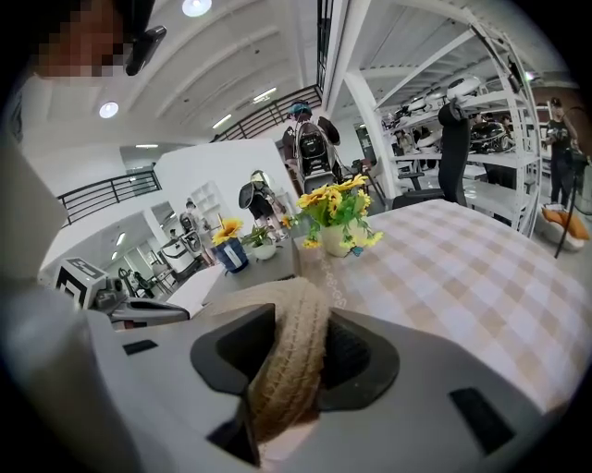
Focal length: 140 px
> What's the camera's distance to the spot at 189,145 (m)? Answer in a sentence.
Along the camera's viewing axis, the spot at 189,145 is 5.13 m out.
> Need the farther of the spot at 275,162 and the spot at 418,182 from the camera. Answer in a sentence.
Measured from the camera, the farther of the spot at 275,162 and the spot at 418,182 is the spot at 275,162.
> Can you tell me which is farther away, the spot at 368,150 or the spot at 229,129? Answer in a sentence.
Looking at the spot at 368,150 and the spot at 229,129, the one further back is the spot at 368,150.
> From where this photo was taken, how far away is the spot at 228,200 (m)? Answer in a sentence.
The spot at 228,200 appears at a camera distance of 3.48 m.
